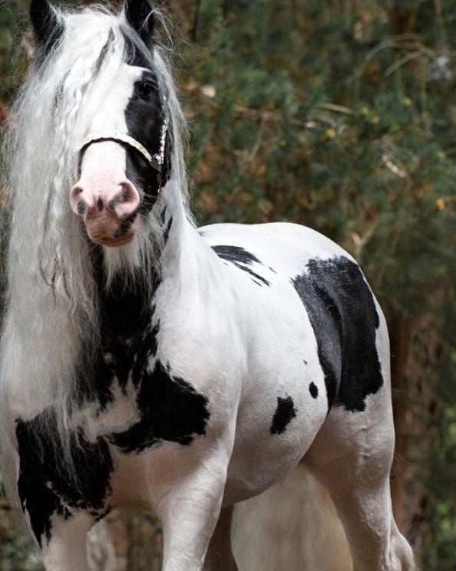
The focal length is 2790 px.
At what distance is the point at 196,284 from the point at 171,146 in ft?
1.65

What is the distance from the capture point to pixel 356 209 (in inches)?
633

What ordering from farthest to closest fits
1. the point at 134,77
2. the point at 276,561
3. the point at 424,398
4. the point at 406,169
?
the point at 424,398 > the point at 406,169 > the point at 276,561 > the point at 134,77

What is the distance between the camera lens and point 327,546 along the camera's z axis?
10.6 meters

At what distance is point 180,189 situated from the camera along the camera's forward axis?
842 centimetres

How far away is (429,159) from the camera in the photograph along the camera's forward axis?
15.9 metres

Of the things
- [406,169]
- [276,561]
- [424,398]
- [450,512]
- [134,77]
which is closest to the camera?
[134,77]

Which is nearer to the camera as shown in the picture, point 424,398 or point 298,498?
point 298,498

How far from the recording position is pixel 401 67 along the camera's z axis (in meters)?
22.1

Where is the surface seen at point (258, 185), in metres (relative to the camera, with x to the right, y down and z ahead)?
(0.17, -0.56, 15.63)

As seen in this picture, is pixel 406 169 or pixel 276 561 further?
pixel 406 169

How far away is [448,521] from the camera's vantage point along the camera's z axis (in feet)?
117

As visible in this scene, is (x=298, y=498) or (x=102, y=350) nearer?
(x=102, y=350)

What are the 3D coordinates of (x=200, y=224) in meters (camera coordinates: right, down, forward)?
(-0.16, -0.34, 15.76)

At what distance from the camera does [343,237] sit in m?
16.2

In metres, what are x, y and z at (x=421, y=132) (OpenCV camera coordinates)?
(1.16, -0.92, 16.79)

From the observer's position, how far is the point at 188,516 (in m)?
8.06

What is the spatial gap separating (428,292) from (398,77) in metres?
2.70

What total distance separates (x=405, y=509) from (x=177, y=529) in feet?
51.8

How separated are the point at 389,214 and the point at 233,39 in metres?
5.84

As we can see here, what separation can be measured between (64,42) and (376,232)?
8347 millimetres

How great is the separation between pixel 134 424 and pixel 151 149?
2.68 ft

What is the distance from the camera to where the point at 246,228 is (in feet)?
35.0
